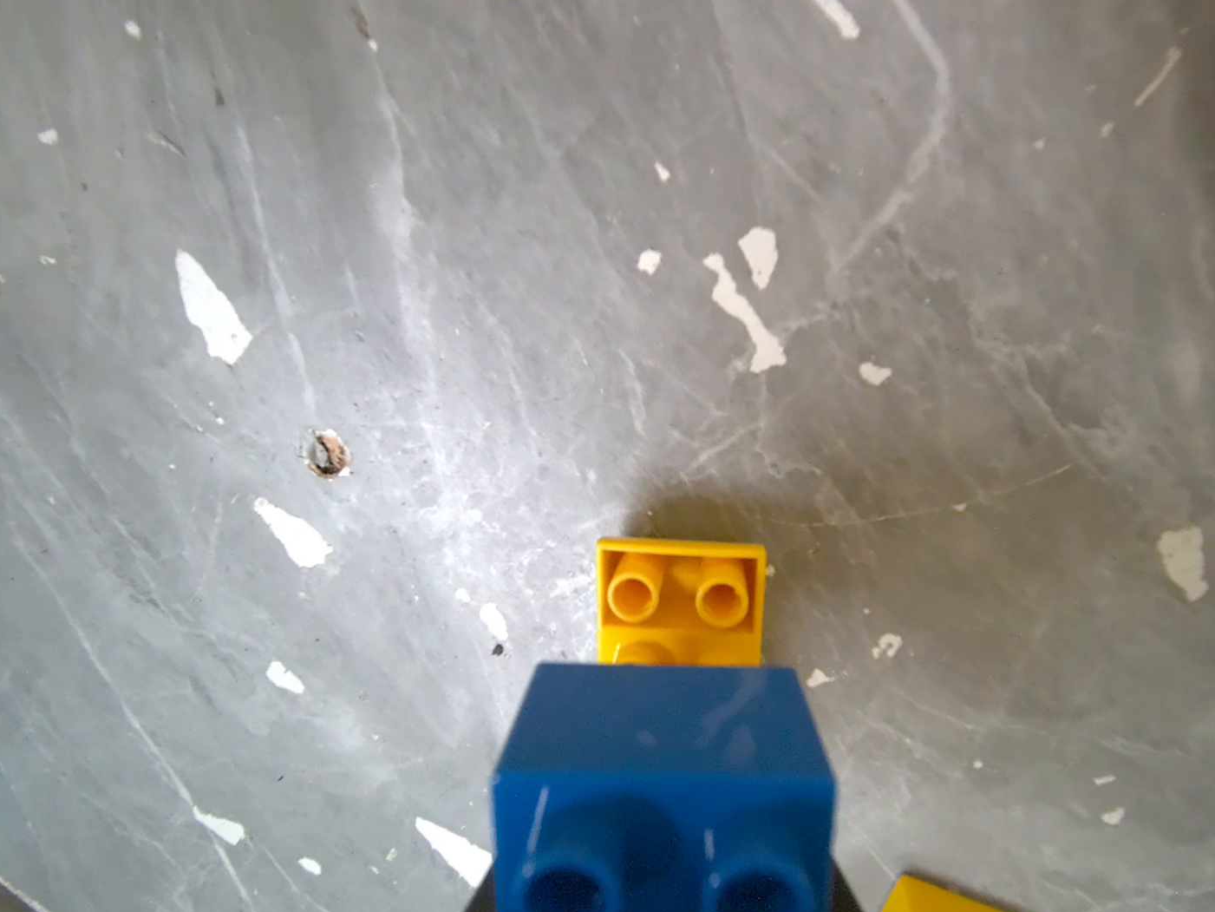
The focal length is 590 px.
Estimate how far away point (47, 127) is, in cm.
11.9
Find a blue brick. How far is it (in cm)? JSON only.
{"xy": [664, 784], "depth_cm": 6.0}
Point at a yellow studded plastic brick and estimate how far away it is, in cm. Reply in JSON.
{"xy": [682, 592], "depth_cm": 11.8}
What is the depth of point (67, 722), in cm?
16.0
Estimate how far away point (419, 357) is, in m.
0.123
